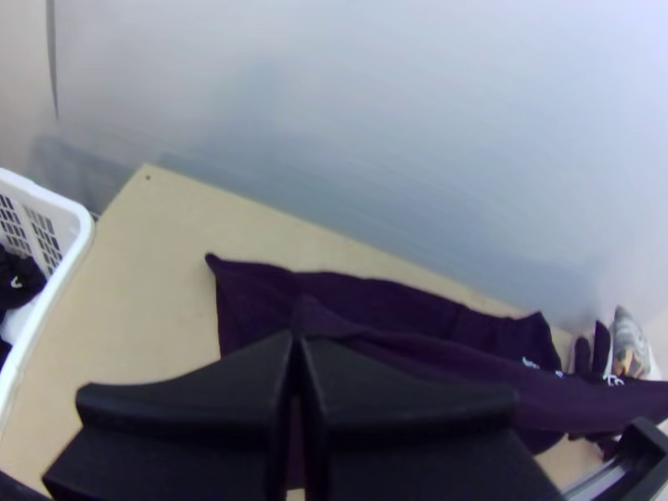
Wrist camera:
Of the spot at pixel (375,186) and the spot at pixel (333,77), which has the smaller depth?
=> The spot at pixel (333,77)
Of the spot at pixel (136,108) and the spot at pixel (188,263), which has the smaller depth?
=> The spot at pixel (188,263)
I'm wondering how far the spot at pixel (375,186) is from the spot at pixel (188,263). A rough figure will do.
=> 341 millimeters
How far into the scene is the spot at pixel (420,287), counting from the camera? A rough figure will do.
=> 487 millimeters
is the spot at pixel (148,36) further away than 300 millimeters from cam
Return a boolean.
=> True
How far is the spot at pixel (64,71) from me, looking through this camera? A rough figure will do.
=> 416 millimeters
